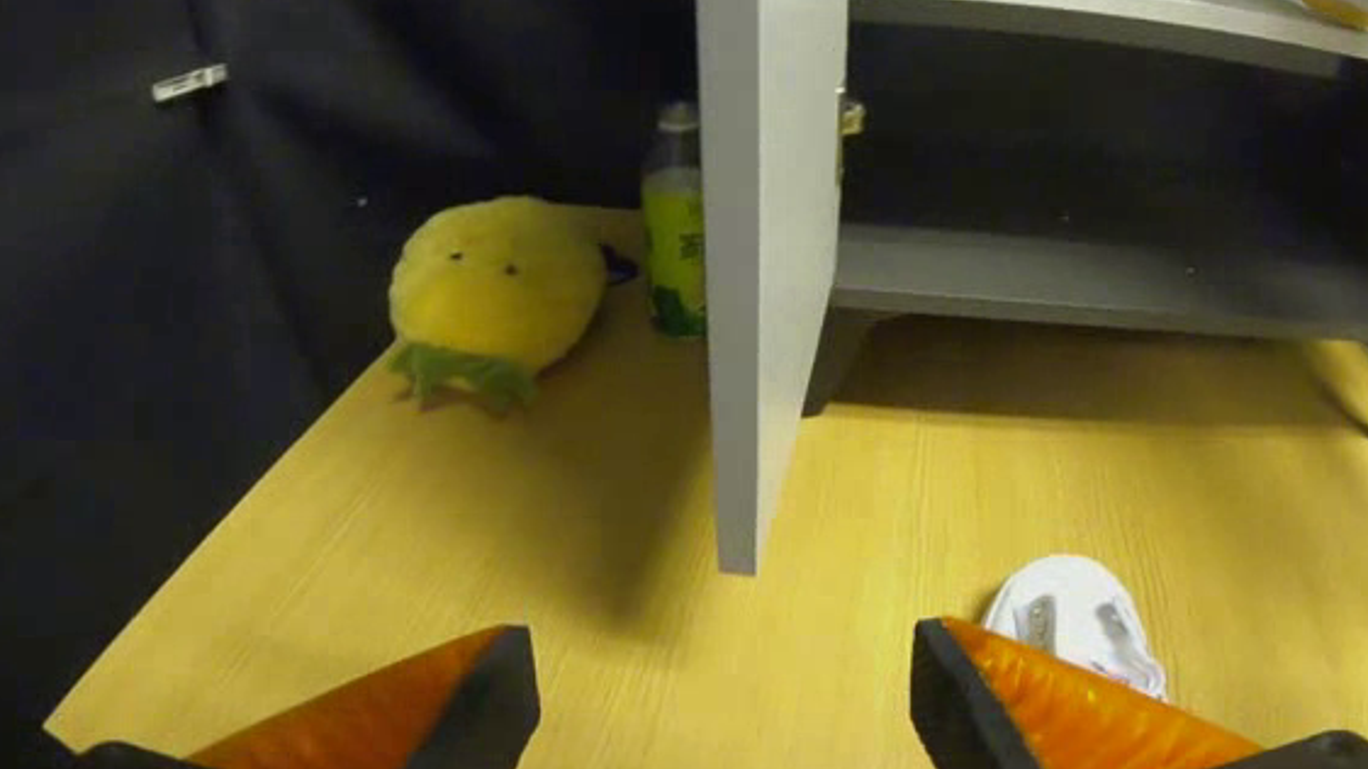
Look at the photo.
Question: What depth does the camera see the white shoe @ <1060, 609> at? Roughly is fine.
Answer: 30 cm.

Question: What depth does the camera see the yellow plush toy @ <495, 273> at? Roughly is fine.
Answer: 55 cm.

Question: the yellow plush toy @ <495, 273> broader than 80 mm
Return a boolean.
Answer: True

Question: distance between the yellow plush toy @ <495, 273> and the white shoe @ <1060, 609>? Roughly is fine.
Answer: 44 cm.

